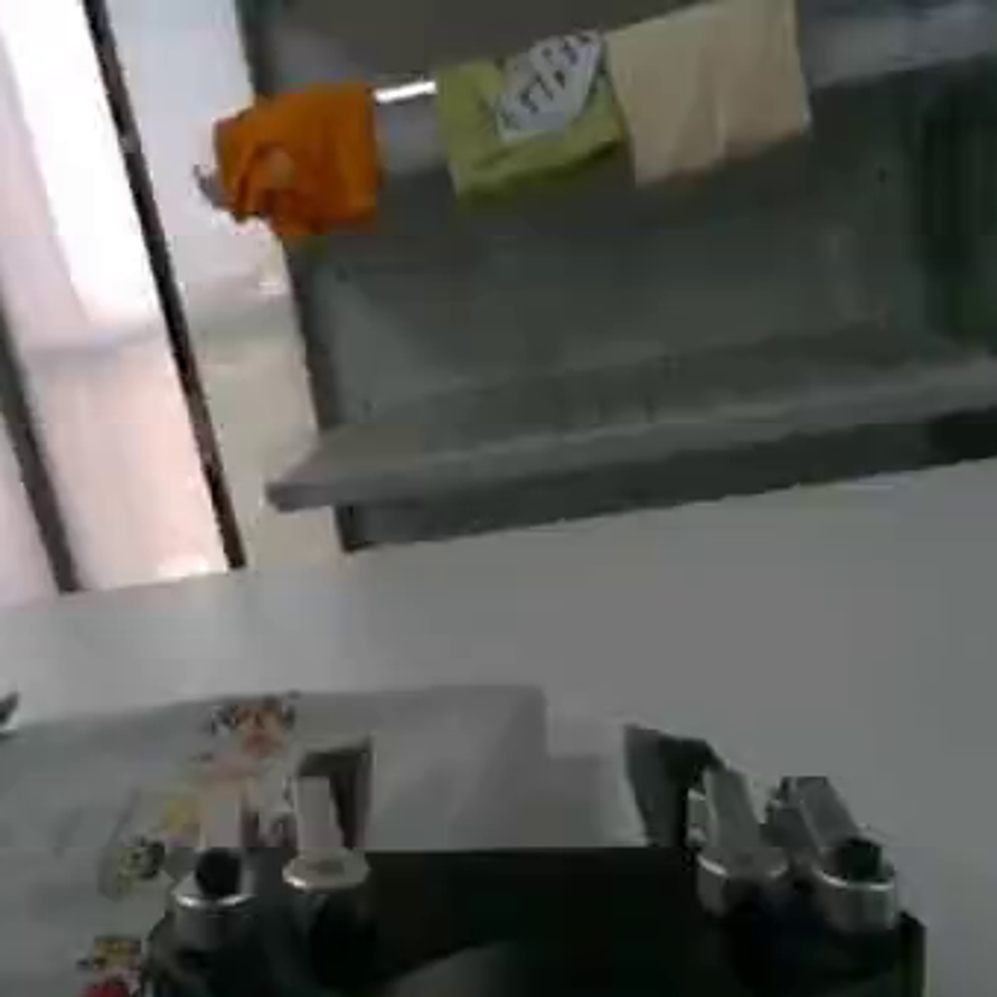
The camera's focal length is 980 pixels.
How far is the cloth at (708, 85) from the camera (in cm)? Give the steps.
Physical size ≈ 18.7 cm
Edges: (621, 108), (800, 62)
Size in pixels = √((800 − 621)² + (108 − 62)²) = 185 px
Depth = focal length × physical size ÷ size in pixels = 980 × 18.7 ÷ 185 = 99.1 cm
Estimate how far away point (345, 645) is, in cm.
49.2
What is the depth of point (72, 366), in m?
1.842
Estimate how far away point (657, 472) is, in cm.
146.9
